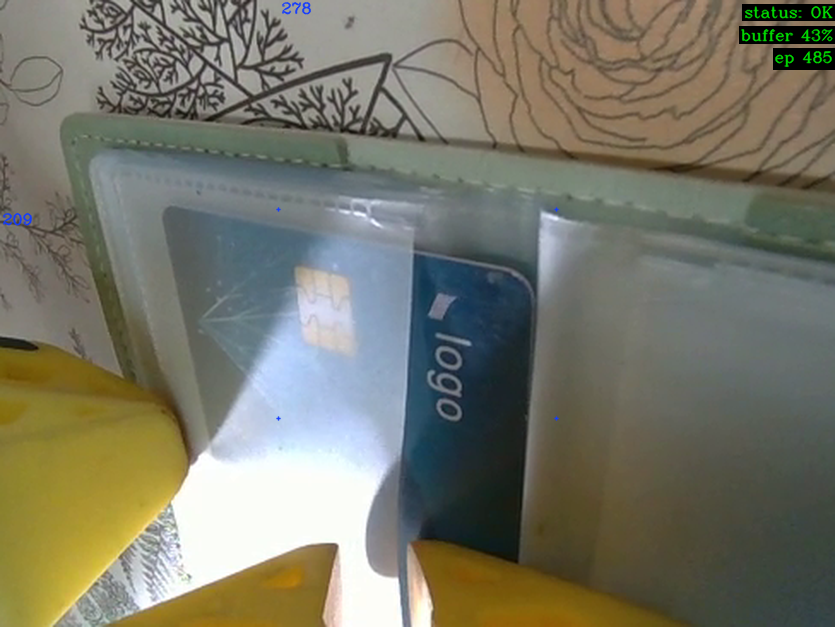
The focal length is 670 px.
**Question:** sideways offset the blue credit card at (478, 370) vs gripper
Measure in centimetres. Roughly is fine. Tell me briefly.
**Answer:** That's 1cm right.

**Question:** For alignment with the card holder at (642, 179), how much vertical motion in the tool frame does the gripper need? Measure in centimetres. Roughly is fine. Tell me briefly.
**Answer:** Offset is 6cm up.

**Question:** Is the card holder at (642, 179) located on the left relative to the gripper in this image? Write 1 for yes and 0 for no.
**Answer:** 0

